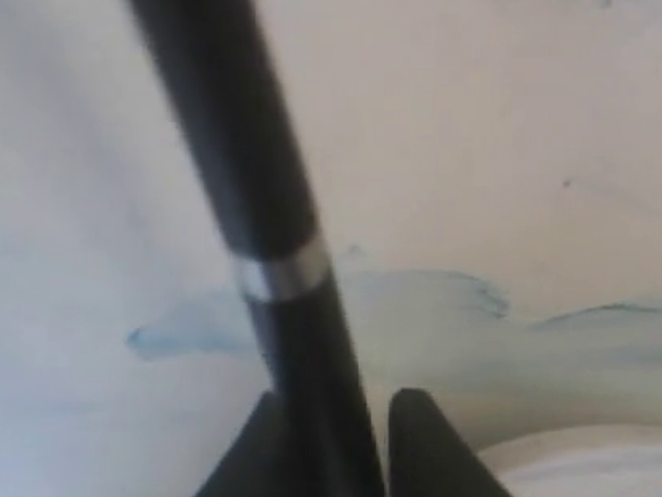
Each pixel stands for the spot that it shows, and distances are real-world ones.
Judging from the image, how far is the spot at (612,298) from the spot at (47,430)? 105 millimeters
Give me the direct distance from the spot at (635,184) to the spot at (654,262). 20 millimeters
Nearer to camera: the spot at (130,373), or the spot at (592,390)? the spot at (130,373)
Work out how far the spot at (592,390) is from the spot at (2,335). 112 millimeters
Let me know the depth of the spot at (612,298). 149 millimeters
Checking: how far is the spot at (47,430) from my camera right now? 140 millimeters
